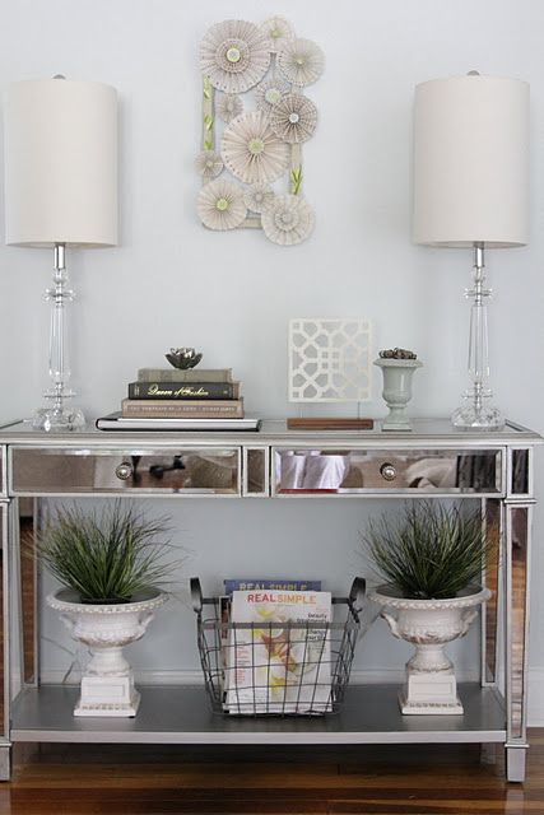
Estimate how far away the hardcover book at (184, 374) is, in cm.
279.3
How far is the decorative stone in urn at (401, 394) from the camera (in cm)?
277.0
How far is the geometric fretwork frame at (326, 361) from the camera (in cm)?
289.8
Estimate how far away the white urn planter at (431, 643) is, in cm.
282.4
